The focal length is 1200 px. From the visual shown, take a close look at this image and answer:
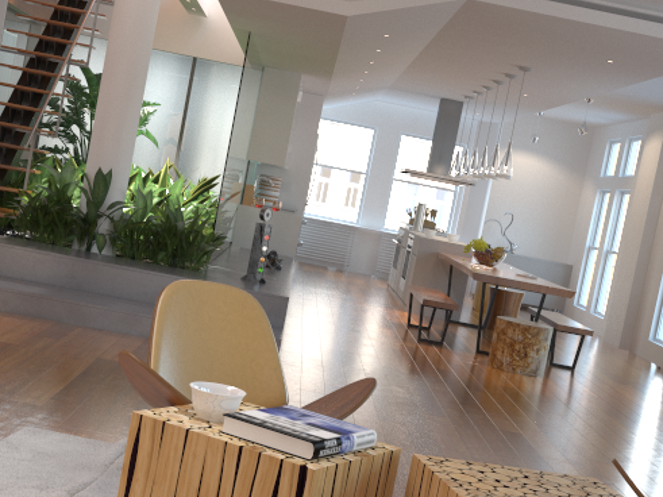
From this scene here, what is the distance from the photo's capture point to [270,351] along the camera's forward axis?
4.51 meters

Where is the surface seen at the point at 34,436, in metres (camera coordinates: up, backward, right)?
(-0.74, -4.68, -1.16)

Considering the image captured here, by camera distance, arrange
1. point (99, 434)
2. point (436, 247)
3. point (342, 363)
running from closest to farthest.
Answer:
point (99, 434)
point (342, 363)
point (436, 247)

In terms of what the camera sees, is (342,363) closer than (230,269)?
Yes

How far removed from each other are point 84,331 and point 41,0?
19.2 ft

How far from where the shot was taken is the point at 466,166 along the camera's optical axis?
13.5 meters

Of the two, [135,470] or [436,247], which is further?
[436,247]

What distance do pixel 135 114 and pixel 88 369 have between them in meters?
3.11

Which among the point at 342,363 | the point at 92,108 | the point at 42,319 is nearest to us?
the point at 42,319

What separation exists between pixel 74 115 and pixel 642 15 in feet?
21.2

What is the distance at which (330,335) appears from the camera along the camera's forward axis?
9638 millimetres

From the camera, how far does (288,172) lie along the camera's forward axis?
15.1m

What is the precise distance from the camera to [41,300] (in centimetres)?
768

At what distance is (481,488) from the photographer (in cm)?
295

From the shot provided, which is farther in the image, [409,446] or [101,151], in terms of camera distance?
[101,151]

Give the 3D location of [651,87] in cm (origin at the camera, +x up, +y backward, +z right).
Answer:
(156, -1159, 310)

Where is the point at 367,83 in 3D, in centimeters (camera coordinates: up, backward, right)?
(189, -1378, 42)

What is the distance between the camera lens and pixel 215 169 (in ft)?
43.4

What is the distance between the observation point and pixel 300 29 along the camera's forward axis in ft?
29.0

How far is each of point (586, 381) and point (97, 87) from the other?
5.60 metres

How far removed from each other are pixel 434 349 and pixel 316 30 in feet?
9.60

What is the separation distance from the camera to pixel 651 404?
30.0 feet

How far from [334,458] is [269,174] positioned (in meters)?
12.2
